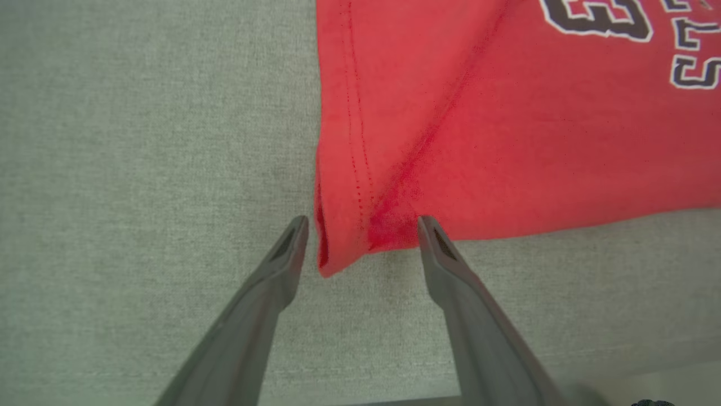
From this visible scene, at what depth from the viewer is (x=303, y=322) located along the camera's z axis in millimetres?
115

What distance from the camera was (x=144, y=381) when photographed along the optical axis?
10.7 cm

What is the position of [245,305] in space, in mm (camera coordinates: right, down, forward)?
(-28, 27, 68)

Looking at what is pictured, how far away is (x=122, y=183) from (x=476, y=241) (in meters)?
0.15

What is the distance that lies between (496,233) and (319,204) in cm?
8.1

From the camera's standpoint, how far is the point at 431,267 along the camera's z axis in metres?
0.08

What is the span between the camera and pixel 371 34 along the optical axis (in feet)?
0.43

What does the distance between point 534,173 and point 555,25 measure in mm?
90

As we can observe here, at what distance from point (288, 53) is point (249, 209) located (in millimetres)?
75

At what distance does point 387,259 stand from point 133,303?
10.5 cm

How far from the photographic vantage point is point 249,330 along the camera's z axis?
64mm

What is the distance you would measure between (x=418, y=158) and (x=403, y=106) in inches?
0.95

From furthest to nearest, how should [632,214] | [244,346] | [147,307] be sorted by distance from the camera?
[632,214], [147,307], [244,346]

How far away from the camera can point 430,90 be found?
0.12 m

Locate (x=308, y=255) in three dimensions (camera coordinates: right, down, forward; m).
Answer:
(-0.021, 0.025, 0.117)

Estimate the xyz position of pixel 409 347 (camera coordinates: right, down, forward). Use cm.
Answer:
(2.2, 6.5, 11.7)

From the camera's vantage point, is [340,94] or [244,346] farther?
[340,94]

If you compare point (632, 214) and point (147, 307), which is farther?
point (632, 214)

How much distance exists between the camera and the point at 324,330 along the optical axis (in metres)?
0.12

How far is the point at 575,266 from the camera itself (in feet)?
0.42

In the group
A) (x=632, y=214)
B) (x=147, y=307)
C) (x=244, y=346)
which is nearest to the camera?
(x=244, y=346)

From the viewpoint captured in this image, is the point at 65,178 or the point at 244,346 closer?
the point at 244,346

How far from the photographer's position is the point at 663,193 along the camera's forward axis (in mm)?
131
